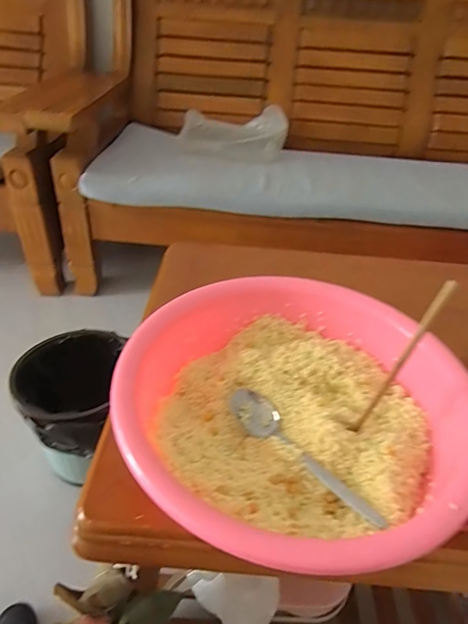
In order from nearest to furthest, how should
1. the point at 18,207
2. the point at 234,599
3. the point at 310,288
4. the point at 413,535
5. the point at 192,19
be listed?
the point at 413,535 < the point at 310,288 < the point at 234,599 < the point at 18,207 < the point at 192,19

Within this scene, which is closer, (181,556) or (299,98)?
(181,556)

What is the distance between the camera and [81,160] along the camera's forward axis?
1231 millimetres

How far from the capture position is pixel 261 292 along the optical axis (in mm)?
568

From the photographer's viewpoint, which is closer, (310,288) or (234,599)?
(310,288)

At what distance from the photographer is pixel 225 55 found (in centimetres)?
152.3

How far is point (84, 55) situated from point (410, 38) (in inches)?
42.41

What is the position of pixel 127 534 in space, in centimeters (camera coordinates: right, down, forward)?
(-10.3, 21.5, 42.3)

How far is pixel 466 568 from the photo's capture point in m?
0.416

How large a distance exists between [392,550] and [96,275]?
1322mm

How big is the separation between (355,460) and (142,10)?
162.5 centimetres

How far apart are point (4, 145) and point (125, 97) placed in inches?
19.05

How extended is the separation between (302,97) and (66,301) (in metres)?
1.068

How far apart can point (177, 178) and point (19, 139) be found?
416 millimetres

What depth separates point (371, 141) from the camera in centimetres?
156.5

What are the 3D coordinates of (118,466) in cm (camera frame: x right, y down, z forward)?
(-12.3, 16.5, 46.6)

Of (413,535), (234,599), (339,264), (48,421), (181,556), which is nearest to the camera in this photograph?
(413,535)

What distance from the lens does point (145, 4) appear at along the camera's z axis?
1445 millimetres

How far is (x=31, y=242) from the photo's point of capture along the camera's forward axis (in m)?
1.338

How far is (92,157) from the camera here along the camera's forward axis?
1.254 m

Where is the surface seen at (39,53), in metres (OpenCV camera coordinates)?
(-0.681, -0.904, 1.530)

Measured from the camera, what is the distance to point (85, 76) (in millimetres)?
1462

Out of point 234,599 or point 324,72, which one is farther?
point 324,72
